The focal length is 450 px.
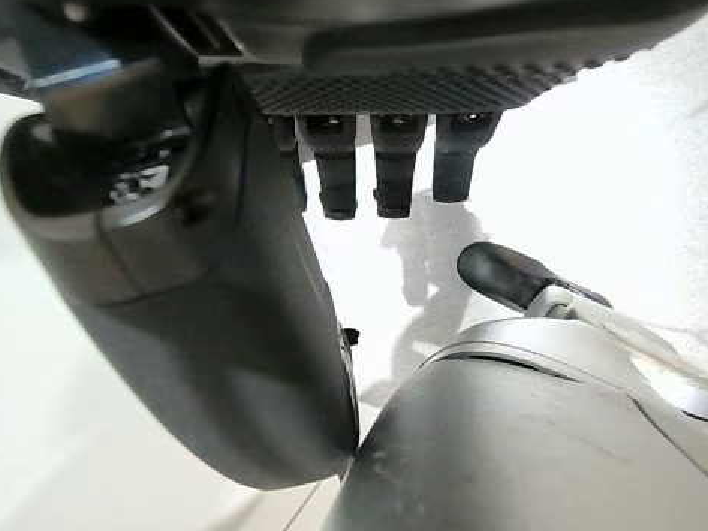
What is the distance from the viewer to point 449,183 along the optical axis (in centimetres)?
17.7

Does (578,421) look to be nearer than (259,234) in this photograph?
No

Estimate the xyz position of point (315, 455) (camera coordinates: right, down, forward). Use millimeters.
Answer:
(-7, 34, 79)

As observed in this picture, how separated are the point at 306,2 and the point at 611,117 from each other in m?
0.677

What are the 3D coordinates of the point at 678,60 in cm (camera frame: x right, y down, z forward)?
(40.9, -25.7, 59.6)

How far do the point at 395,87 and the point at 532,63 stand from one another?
0.81 inches

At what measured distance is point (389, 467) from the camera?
7.7cm

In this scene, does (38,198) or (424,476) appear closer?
(38,198)

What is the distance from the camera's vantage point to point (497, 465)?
68 millimetres

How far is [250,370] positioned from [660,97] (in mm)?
711

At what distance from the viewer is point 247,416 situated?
66mm

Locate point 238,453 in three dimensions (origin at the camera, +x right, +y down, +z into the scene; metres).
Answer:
(-0.019, 0.031, 0.072)

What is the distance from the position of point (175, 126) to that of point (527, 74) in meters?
0.050

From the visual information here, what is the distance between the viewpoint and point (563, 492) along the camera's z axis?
0.206ft

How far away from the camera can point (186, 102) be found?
5.1 centimetres

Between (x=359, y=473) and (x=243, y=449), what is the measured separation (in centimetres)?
2.4

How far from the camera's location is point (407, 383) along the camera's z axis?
0.107 meters

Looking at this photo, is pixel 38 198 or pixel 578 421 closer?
pixel 38 198

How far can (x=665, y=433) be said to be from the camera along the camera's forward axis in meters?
0.088

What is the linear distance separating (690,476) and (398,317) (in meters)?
0.619

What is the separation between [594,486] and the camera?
0.065 metres
